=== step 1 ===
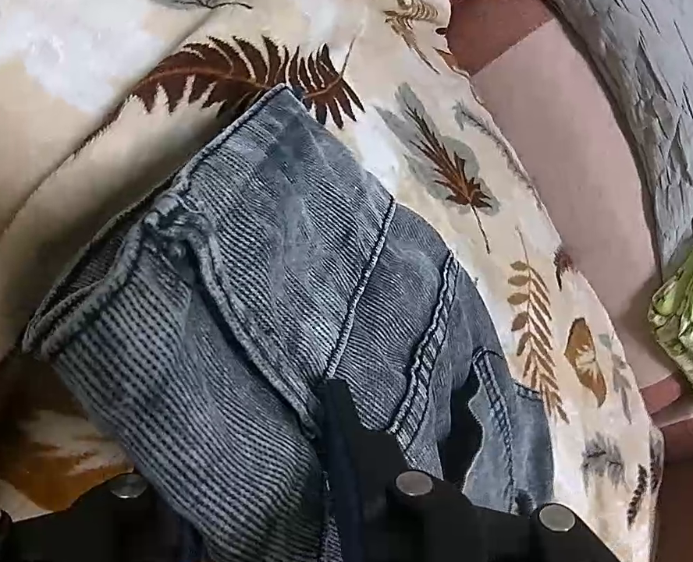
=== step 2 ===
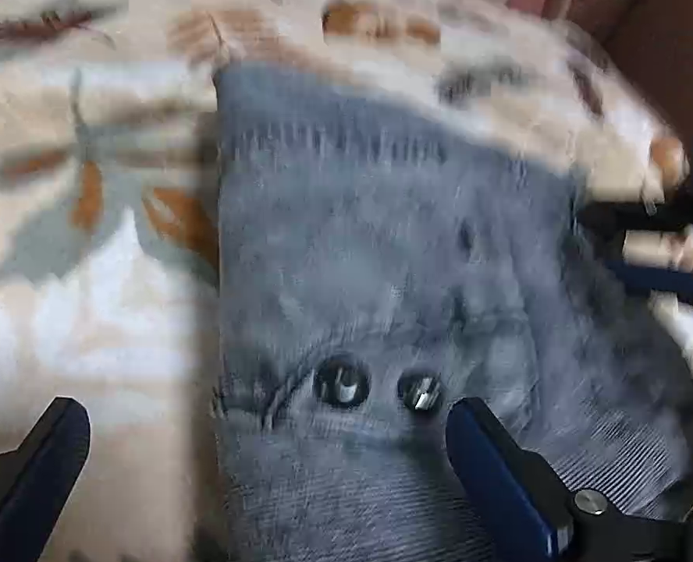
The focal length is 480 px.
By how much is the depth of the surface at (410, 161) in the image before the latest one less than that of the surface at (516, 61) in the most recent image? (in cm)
13.1cm
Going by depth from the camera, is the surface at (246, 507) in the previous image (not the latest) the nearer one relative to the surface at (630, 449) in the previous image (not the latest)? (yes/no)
yes
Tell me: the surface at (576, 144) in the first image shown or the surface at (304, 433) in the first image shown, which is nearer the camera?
the surface at (304, 433) in the first image shown
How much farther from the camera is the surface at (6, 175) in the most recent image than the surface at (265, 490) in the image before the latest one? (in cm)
8.4cm
